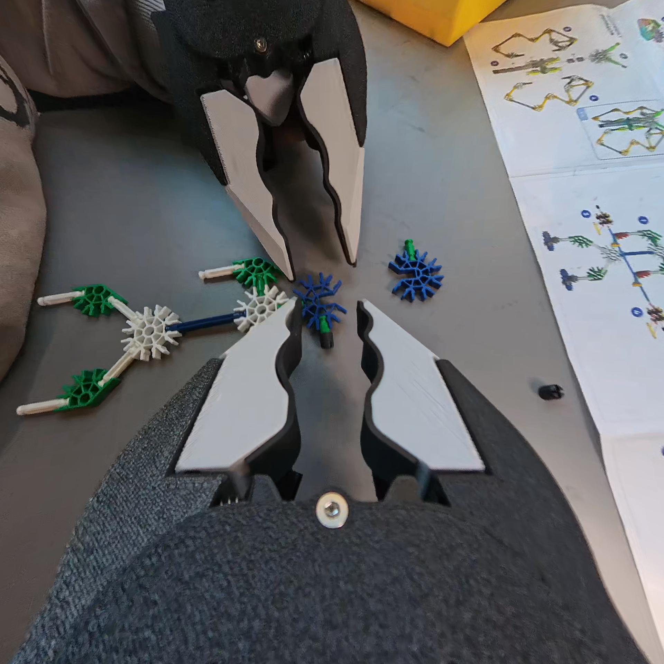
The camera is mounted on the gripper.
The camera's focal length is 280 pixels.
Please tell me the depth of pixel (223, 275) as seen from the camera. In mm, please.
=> Looks like 201 millimeters.
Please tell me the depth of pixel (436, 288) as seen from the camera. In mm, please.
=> Looks like 191 millimeters.
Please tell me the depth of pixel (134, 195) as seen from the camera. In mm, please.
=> Looks like 226 millimeters.
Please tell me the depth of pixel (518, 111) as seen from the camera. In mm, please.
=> Looks like 234 millimeters.
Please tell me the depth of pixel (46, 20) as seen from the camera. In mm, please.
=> Looks like 207 millimeters.
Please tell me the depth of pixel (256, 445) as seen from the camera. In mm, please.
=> Looks like 67 millimeters.
